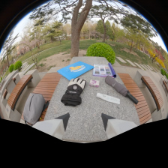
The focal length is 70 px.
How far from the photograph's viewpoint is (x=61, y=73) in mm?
626

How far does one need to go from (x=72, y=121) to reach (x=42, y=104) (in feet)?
1.92

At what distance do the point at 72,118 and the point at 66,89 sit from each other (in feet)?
0.77

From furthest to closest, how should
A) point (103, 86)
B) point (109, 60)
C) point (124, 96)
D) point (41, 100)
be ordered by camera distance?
point (109, 60) > point (41, 100) > point (103, 86) > point (124, 96)

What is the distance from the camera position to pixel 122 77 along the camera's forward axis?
1205mm

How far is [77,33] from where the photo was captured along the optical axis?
2072 millimetres

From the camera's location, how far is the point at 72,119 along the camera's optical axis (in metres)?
0.31

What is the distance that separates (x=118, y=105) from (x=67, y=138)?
35.4 cm

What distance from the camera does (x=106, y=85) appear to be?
512 millimetres

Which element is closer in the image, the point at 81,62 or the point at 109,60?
the point at 81,62

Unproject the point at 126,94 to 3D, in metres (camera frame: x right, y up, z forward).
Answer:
(0.299, -0.068, 0.390)

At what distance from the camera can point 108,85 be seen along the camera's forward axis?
51.2 cm

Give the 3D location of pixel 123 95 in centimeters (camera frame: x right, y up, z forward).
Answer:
(28.6, -8.1, 41.1)

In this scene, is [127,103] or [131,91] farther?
[131,91]

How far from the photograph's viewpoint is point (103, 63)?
869 millimetres

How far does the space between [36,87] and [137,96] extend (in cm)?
183.6

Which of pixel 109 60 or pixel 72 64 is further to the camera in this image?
pixel 109 60

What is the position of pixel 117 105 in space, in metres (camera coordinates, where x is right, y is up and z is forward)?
(0.213, -0.134, 0.366)

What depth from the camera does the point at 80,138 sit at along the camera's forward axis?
22.8cm

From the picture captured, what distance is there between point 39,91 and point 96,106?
1012 mm

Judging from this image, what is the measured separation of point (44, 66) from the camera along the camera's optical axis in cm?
262.3

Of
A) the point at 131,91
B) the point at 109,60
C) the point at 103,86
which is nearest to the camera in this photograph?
the point at 103,86

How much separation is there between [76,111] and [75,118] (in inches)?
1.86
